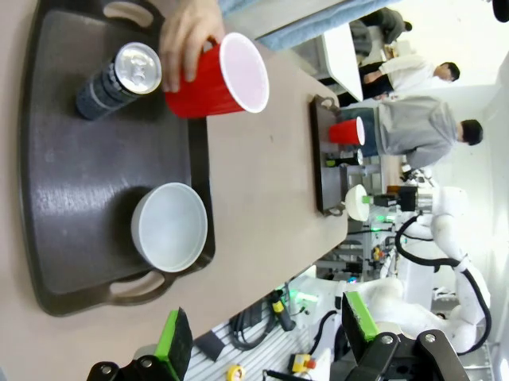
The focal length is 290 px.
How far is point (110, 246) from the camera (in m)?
0.344
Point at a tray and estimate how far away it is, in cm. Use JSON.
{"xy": [87, 171], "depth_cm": 31.4}
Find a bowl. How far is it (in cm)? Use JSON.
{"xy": [169, 222], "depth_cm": 39.7}
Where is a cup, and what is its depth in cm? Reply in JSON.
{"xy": [348, 131], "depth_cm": 91.6}
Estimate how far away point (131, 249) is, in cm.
37.0
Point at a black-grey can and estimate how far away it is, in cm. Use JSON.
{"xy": [131, 75], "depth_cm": 24.2}
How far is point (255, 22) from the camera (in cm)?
58.8
